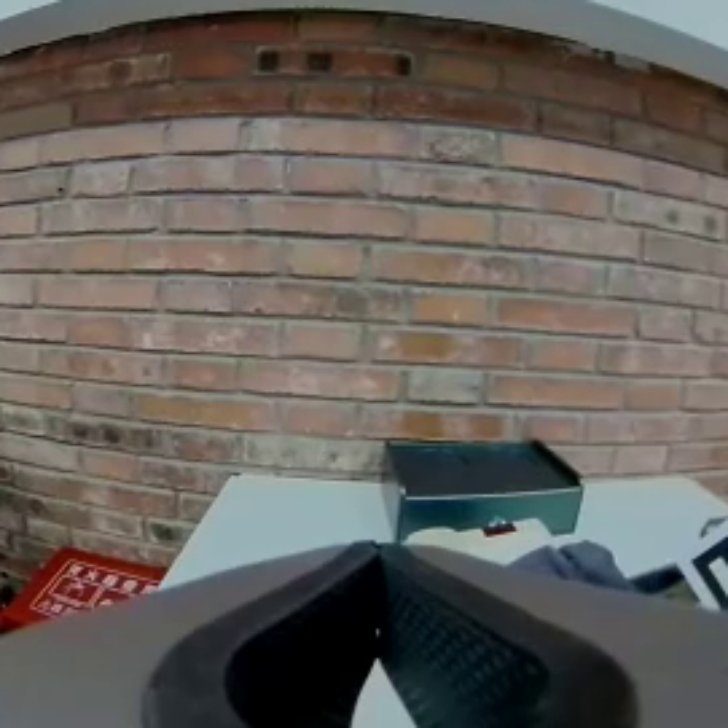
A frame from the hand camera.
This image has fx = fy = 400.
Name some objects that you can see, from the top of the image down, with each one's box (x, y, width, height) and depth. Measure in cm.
dark green box: [384, 441, 199, 99], 48.2 cm
dark blue cloth: [508, 543, 129, 48], 28.9 cm

